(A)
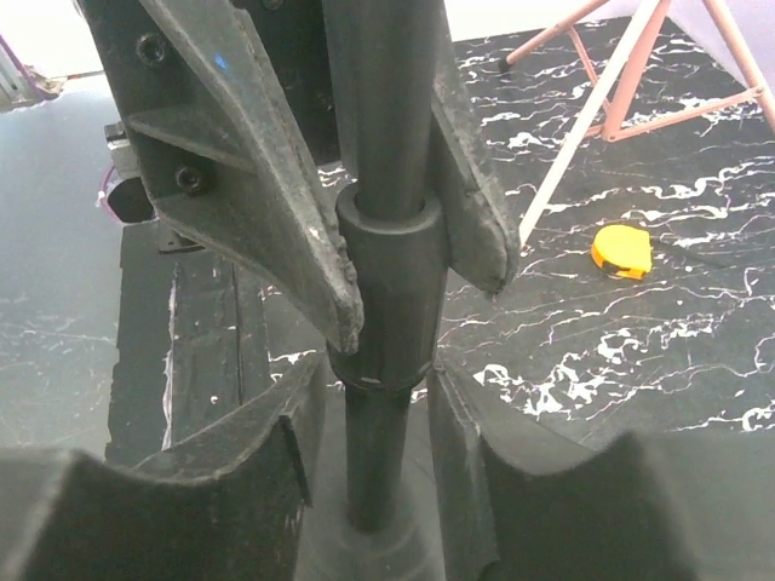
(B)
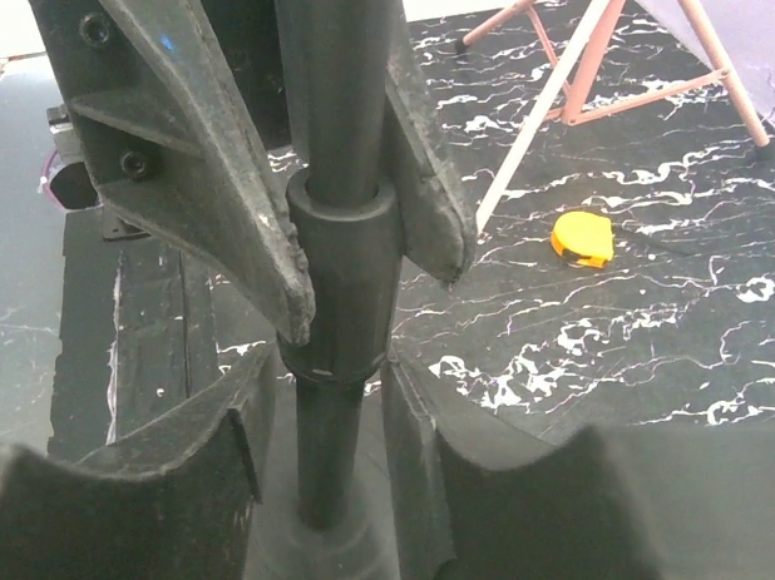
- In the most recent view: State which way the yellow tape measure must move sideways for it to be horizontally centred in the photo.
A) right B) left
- B) left
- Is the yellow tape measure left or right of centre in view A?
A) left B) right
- B) right
